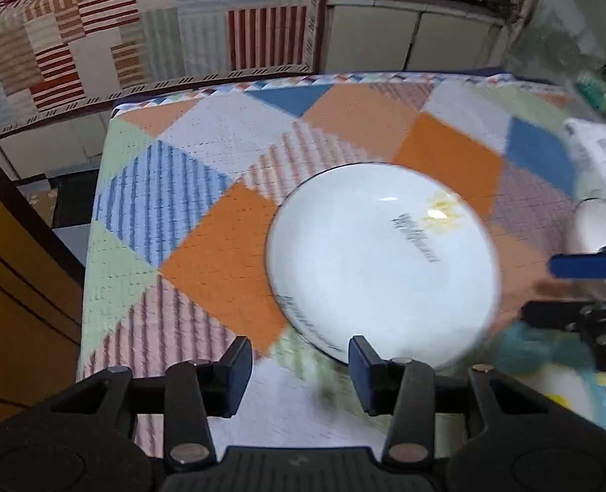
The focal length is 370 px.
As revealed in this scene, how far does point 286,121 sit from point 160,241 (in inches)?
8.20

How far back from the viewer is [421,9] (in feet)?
3.548

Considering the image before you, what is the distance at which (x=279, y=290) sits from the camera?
284 millimetres

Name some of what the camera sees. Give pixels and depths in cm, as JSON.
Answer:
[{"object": "patchwork tablecloth", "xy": [211, 269], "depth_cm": 32.4}]

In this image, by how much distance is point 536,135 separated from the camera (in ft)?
1.539

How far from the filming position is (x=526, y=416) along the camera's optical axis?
64mm

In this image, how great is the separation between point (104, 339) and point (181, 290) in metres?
0.082

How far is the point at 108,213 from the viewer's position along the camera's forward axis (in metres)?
0.348

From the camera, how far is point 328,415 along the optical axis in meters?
0.265

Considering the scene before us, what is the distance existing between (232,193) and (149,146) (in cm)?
13.0

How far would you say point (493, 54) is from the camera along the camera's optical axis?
4.110 feet

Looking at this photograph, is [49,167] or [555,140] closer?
[555,140]

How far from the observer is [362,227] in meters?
0.348

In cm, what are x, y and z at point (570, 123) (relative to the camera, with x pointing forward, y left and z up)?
(42.6, -39.6, 18.6)

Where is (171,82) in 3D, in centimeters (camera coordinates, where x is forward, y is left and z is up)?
(112.7, 44.3, 55.8)

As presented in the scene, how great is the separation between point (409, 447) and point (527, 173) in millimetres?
473

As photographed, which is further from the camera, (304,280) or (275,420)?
(304,280)

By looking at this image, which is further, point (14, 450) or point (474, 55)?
point (474, 55)
